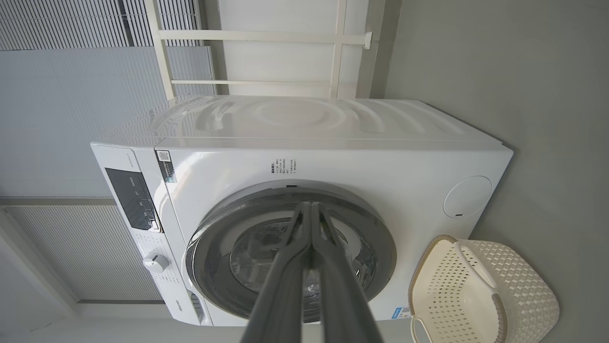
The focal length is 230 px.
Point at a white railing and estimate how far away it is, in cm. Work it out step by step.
Pixel: (337, 38)
Edge pixels: (155, 49), (341, 49)
Size in the image = 341 - 155 = 186 px
Actual size ~ 77.4 cm
Depth = focal length * actual size / size in the image = 230 * 77.4 / 186 = 95.7 cm
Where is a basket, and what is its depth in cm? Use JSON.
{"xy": [481, 298], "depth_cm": 54.7}
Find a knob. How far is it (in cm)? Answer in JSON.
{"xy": [155, 261], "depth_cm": 51.2}
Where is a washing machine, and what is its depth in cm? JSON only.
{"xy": [214, 163], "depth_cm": 40.7}
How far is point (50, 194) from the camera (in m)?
1.306
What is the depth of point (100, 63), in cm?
101.3
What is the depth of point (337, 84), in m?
1.099
